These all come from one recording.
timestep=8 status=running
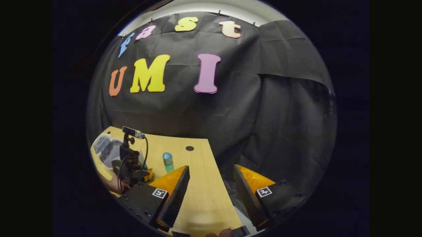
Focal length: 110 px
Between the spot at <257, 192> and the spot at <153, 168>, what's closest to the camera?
the spot at <257, 192>
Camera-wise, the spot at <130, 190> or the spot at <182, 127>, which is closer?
the spot at <130, 190>
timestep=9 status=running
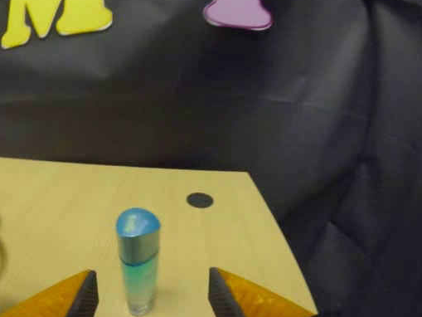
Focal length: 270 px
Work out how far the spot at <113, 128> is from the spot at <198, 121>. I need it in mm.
226 mm
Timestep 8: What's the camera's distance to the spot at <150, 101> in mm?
699 mm
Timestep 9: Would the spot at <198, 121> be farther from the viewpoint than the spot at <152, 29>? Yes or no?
yes
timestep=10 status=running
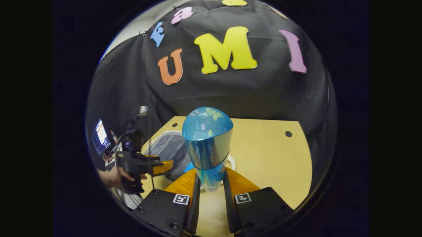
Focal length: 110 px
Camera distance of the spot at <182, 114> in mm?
904 mm
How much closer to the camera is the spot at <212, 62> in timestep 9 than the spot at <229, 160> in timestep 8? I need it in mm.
388 mm
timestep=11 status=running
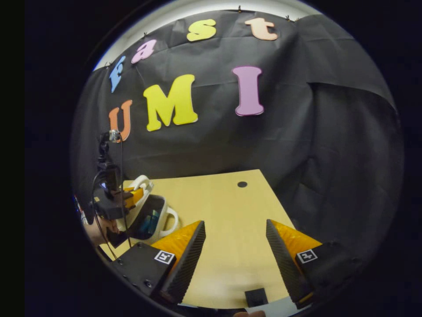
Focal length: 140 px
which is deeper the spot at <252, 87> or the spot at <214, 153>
the spot at <214, 153>
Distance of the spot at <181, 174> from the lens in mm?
952 mm
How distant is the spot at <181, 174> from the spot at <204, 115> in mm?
452 mm
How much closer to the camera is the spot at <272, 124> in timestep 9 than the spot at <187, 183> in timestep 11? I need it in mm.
150 mm
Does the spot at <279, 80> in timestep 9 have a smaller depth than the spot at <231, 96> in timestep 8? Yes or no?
yes
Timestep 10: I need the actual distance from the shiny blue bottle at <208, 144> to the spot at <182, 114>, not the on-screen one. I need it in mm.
883 mm
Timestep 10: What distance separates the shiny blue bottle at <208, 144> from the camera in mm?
63 mm
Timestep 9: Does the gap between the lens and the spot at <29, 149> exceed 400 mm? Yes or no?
yes
